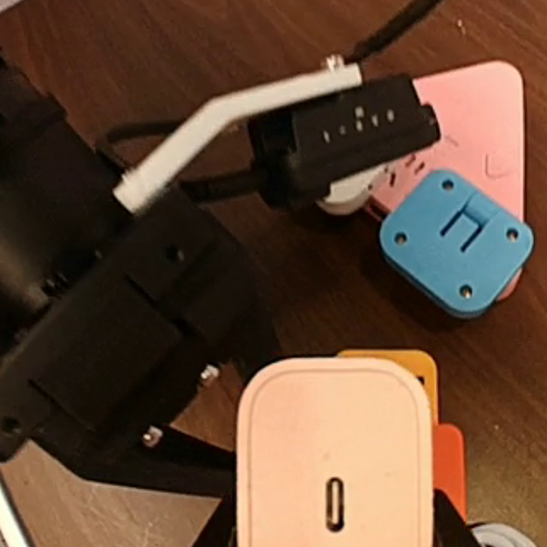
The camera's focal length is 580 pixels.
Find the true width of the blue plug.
About 2.5 in
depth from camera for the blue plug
About 10.6 in
